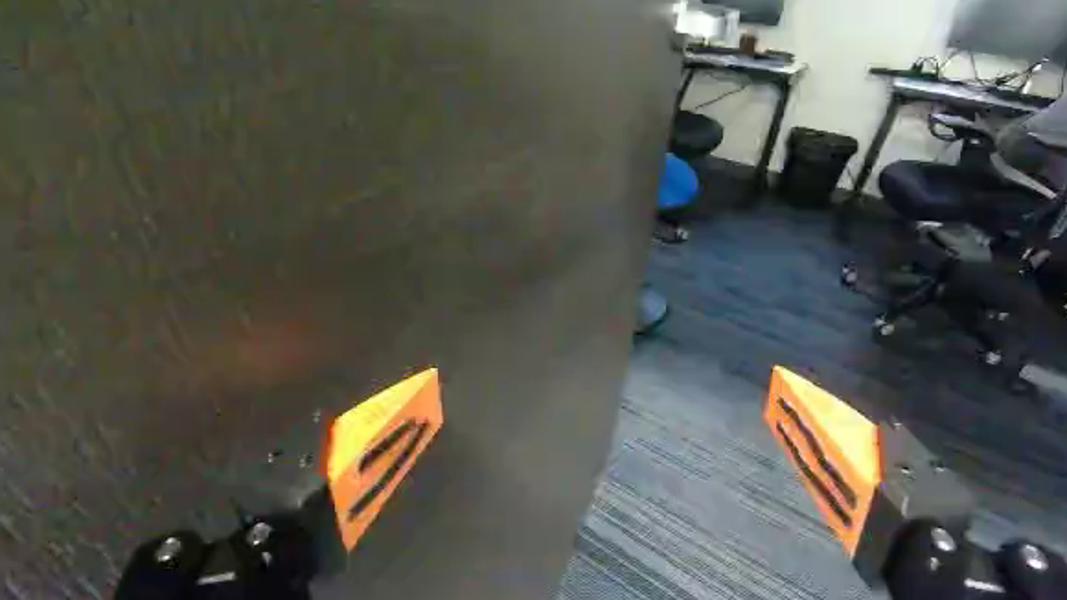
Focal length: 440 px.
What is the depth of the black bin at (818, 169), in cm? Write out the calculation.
Real size: about 32.4 cm
Endpoints: (786, 162), (842, 175)
Size in pixels = sqrt((842 - 786)^2 + (175 - 162)^2) = 57 px
Distance from the camera = focal length * real size / size in pixels = 440 * 32.4 / 57 = 250.1 cm
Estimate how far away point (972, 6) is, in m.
2.001
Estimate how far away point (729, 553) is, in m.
0.963
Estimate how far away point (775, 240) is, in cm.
225.6
